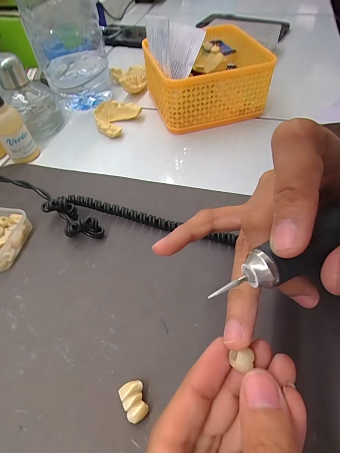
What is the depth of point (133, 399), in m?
0.155
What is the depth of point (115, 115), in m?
0.329
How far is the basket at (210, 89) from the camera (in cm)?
34.6
